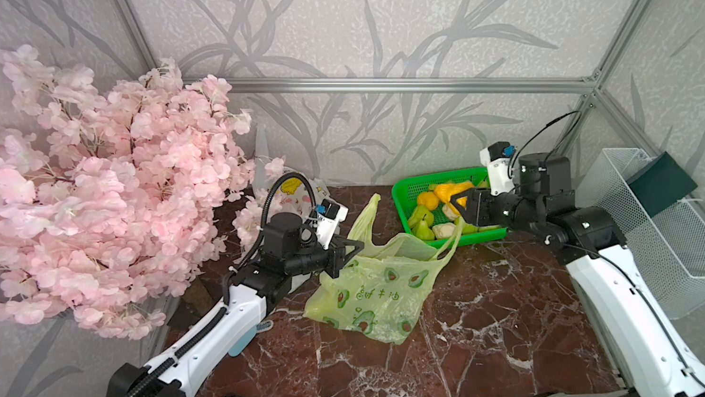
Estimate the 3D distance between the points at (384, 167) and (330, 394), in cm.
73.0
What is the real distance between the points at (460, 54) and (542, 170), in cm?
56.1
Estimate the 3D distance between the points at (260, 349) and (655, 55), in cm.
116.7
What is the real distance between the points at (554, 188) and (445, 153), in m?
0.701
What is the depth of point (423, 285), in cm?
83.2
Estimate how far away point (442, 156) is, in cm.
118.7
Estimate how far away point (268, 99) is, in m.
1.017
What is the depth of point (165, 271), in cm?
62.8
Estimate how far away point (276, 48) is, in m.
0.909
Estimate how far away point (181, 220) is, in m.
0.576
